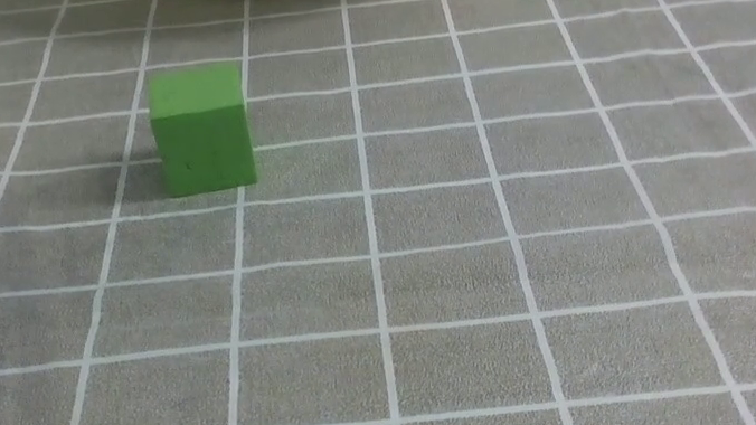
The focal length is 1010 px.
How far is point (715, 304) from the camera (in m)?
0.323
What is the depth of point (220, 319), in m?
0.343
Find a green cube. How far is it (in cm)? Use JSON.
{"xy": [195, 95], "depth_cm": 38.9}
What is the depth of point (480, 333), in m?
0.324
